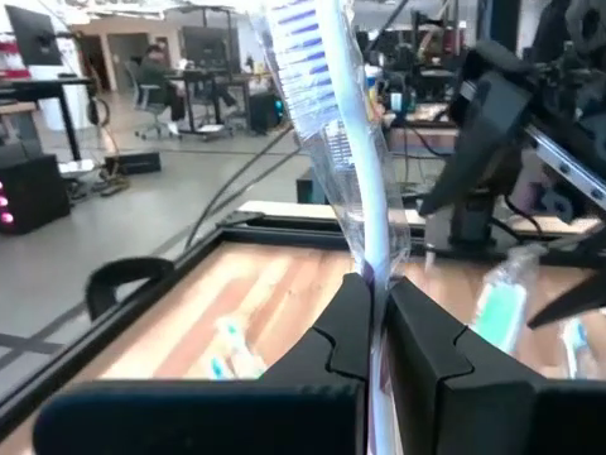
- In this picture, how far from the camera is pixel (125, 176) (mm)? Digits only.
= 4509
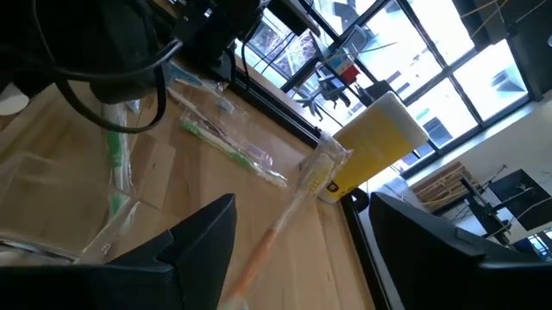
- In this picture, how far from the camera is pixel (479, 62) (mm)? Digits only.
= 3718
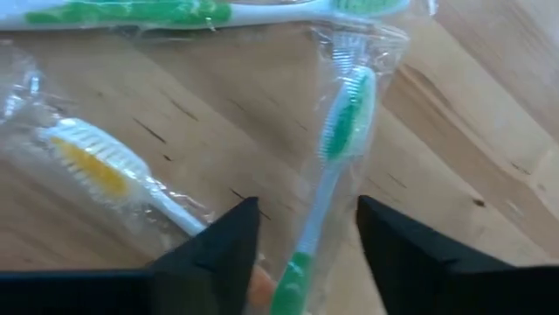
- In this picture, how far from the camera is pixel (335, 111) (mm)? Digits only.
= 102
